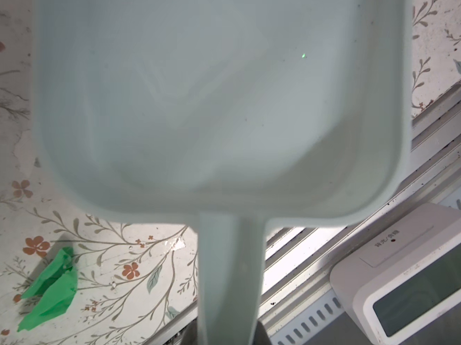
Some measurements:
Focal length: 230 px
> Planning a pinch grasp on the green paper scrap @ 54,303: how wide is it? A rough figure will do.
1 in
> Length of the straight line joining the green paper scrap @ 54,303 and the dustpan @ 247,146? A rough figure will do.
roughly 8 in
